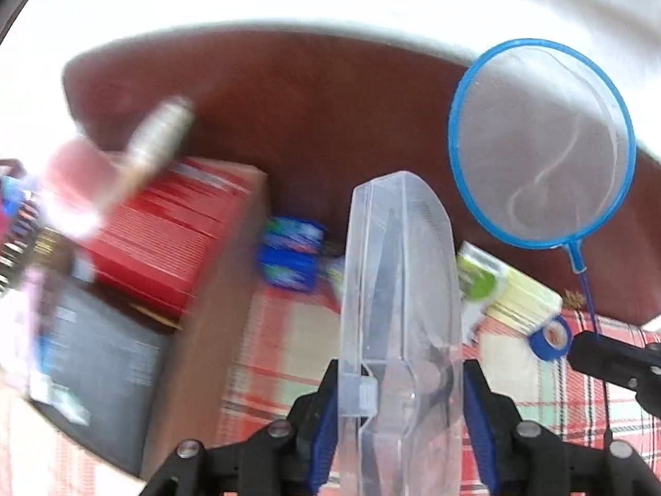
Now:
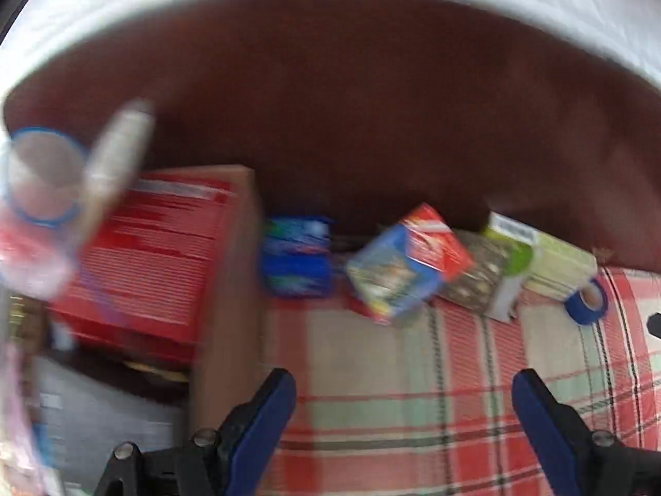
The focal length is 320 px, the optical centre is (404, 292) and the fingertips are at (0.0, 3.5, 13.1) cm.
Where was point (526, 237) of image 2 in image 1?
[493, 268]
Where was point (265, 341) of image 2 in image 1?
[250, 318]
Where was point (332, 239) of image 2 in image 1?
[322, 243]
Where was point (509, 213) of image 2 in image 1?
[482, 244]
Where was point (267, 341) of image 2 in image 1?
[252, 318]
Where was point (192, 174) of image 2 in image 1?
[216, 167]
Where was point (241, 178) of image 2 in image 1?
[255, 178]
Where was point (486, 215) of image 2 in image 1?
[460, 244]
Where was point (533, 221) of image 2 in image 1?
[504, 256]
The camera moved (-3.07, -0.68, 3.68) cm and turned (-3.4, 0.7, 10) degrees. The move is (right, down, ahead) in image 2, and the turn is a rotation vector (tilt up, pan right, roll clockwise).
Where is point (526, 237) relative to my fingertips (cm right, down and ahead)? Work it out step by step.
In image 1: (493, 268)
Lens distortion: too large to triangulate
Depth by eye ≈ 27.0 cm
Right of the camera ≈ 11.0 cm
Down from the camera ≈ -4.9 cm
Offset = (right, down, depth) − fingertips = (11.0, -4.9, 27.0) − (0.0, 3.5, 13.1) = (11.0, -8.4, 13.9) cm
Is that point where the fingertips would close? no
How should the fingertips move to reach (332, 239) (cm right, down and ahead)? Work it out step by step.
In image 1: (322, 243)
Lens distortion: too large to triangulate
Depth by eye ≈ 29.6 cm
Right of the camera ≈ -6.8 cm
Down from the camera ≈ -5.0 cm
Offset = (right, down, depth) − fingertips = (-6.8, -5.0, 29.6) − (0.0, 3.5, 13.1) = (-6.8, -8.5, 16.5) cm
Is that point where the fingertips would close? no
